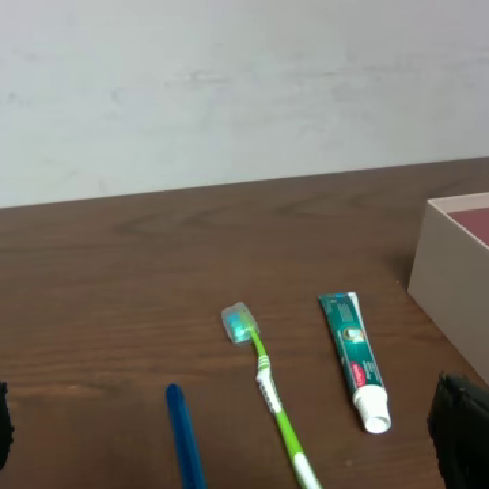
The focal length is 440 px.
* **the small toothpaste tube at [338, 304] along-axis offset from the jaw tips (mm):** 237
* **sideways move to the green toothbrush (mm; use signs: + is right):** +25
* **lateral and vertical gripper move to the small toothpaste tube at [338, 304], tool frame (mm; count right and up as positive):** (+105, -133)
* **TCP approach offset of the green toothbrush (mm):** 220
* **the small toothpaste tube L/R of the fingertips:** right
